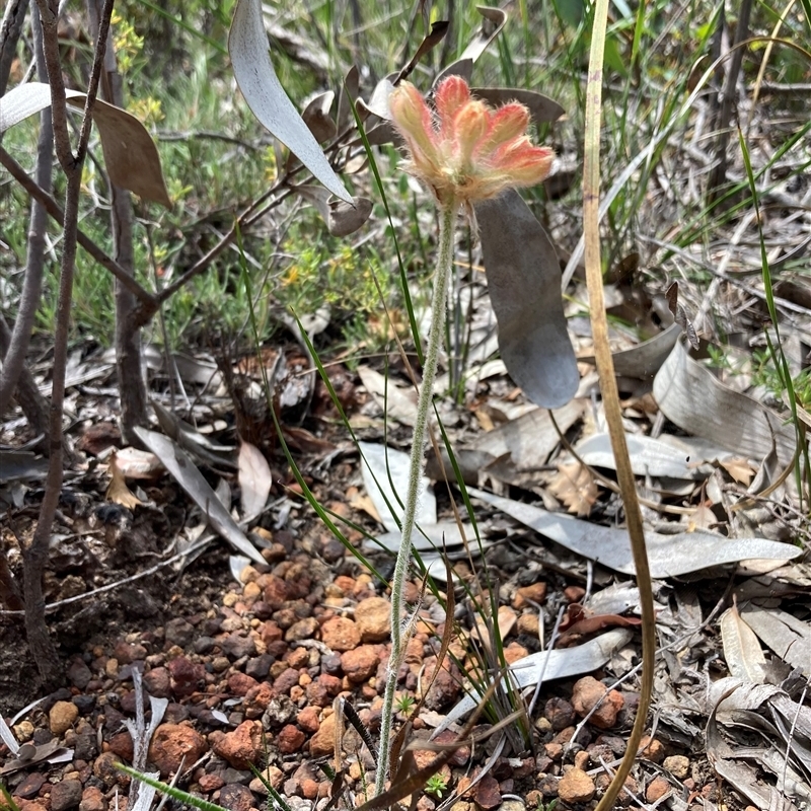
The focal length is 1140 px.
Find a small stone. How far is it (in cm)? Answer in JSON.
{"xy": [175, 747], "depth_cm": 35.8}
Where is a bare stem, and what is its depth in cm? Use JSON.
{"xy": [416, 472], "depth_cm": 28.6}
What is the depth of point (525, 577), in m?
0.42
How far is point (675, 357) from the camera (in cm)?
46.6
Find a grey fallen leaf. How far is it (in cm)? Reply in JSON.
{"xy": [619, 542], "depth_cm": 41.8}
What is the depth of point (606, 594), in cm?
40.1
